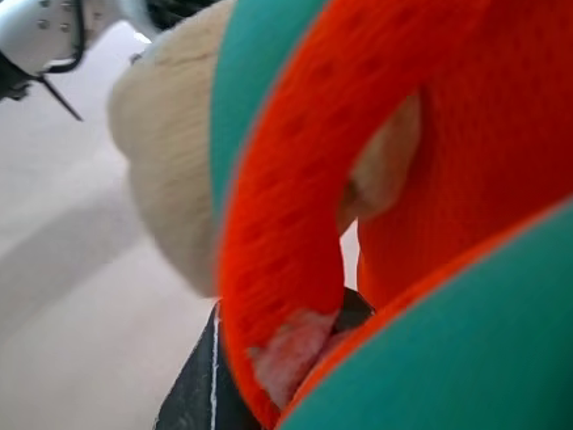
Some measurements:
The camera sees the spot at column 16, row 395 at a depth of 284mm.
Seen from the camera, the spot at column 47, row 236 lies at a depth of 374mm.
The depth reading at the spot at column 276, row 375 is 62mm.
